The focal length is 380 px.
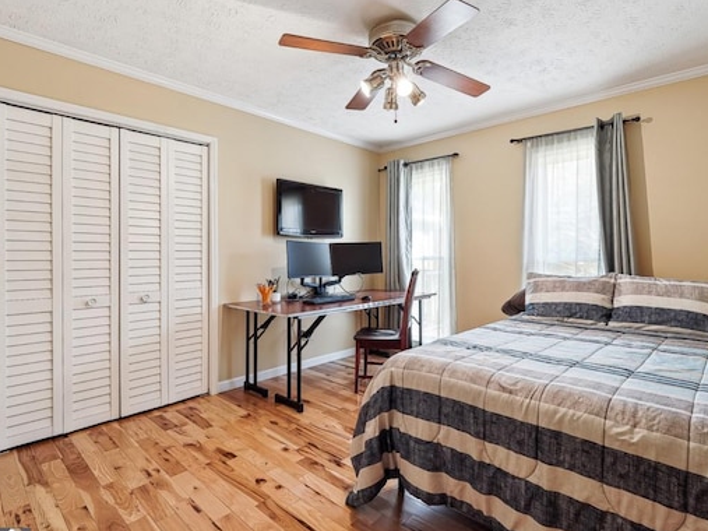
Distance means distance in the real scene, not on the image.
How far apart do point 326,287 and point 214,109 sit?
191 cm

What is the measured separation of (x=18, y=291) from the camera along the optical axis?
8.29ft

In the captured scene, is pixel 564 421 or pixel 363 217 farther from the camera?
pixel 363 217

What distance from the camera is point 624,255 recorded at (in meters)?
2.72

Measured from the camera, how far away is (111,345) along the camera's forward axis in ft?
9.44

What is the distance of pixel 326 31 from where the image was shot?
2.26 metres

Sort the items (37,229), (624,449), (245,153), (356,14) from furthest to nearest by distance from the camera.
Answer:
(245,153) → (37,229) → (356,14) → (624,449)

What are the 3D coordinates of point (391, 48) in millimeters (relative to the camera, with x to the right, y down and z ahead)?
(227, -1247, 2126)

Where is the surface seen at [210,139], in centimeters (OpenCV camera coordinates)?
(-119, -107, 328)

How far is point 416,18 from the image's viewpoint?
2075mm

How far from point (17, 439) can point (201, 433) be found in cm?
105

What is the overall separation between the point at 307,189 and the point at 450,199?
1517 mm

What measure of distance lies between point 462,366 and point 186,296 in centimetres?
245

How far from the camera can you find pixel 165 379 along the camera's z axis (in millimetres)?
3126

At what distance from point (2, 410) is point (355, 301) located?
7.85 ft

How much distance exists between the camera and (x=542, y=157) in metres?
3.28

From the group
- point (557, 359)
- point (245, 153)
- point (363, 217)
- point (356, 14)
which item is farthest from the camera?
point (363, 217)

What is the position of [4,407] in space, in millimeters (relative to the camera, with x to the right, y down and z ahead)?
(-2075, 847, 2493)

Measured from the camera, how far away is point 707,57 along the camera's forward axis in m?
2.32

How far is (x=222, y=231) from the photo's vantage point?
11.2 feet

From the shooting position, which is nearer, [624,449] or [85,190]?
[624,449]

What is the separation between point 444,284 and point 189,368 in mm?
2561
